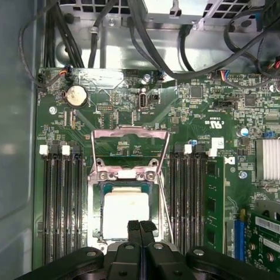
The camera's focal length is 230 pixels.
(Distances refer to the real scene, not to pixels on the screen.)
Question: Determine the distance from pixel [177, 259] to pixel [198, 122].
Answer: distance from pixel [177, 259] to pixel [198, 122] is roughly 6.5 in

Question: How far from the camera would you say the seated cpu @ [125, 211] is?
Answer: The seated cpu @ [125, 211] appears at a camera distance of 8.7 in.

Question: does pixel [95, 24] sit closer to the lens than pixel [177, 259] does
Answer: Nope

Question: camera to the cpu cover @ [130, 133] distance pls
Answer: From where the picture was taken, the cpu cover @ [130, 133] is about 9.2 in away.

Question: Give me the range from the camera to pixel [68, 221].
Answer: Relative to the camera, pixel [68, 221] sits at a depth of 8.7 in.

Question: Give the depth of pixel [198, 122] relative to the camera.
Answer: The estimated depth of pixel [198, 122] from the camera is 9.6 in.

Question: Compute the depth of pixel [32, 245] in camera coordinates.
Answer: The z-distance from the camera to pixel [32, 245] is 8.5 in.

